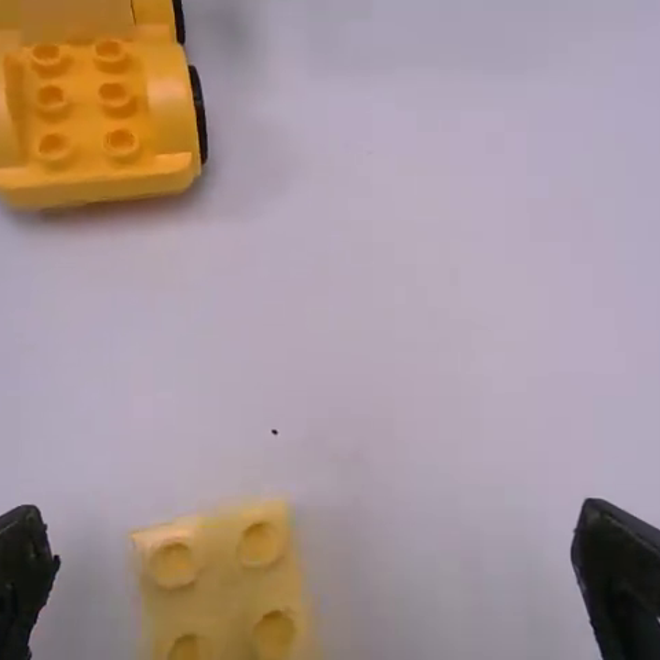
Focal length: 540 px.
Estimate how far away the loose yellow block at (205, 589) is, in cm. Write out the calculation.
True size ≈ 3.1 cm
Edges: (140, 598), (301, 576)
Size in pixels = √((301 − 140)² + (598 − 576)²) = 162 px
Depth = focal length × true size / size in pixels = 540 × 3.1 / 162 = 10.3 cm
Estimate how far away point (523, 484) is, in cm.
14.2
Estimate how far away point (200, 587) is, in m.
0.104
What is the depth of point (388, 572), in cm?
12.9
